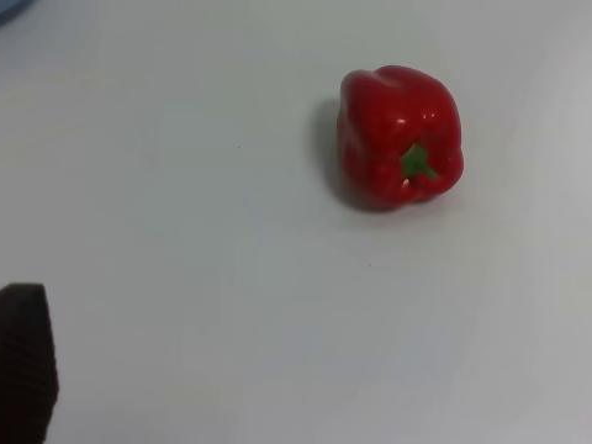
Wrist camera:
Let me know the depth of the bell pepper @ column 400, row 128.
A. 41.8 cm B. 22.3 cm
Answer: A
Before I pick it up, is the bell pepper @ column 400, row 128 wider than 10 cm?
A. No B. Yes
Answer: A
